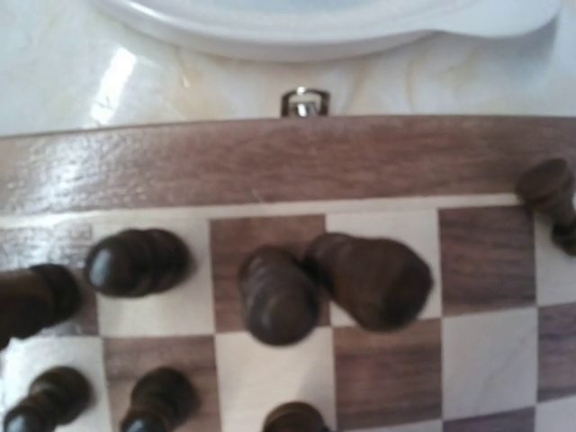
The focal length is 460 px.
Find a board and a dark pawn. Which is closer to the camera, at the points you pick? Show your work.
Board: pixel (484, 362), depth ≈ 12.1 cm
Dark pawn: pixel (281, 297), depth ≈ 7.1 cm
Compare the depths: 7.1 < 12.1
Closer to the camera: dark pawn
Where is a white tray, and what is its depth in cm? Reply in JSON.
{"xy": [284, 31], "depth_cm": 11.9}
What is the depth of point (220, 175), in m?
0.118
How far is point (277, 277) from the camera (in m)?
0.075
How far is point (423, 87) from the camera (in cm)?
14.7
